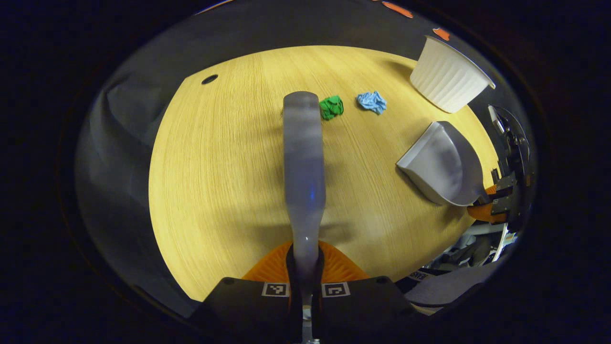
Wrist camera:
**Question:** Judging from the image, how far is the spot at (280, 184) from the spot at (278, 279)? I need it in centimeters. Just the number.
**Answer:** 12.6

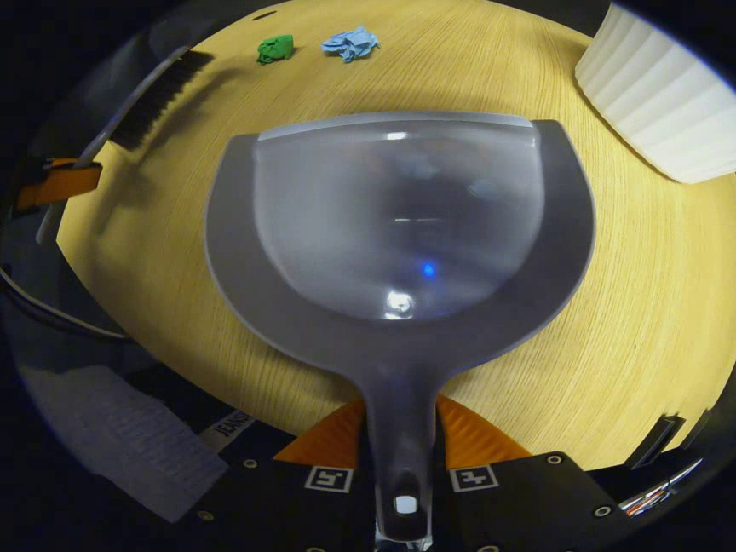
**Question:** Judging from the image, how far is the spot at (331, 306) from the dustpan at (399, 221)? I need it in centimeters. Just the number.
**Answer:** 6.1

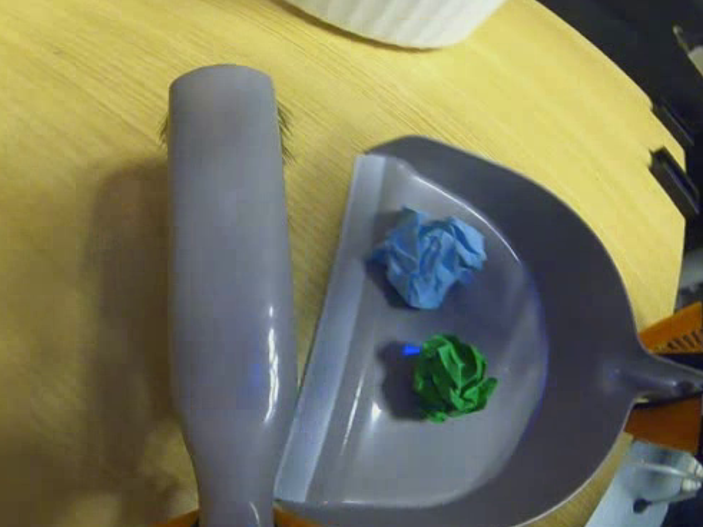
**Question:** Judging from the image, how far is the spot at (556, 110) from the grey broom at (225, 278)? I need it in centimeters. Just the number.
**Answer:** 38.1

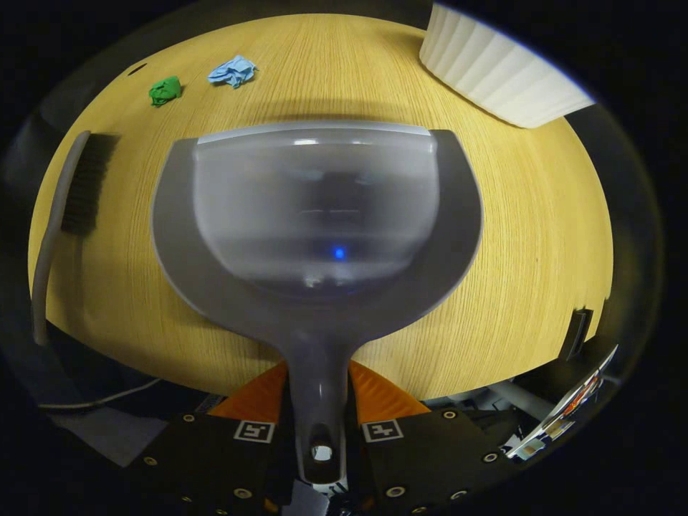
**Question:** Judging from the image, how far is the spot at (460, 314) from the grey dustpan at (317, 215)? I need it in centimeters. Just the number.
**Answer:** 12.5

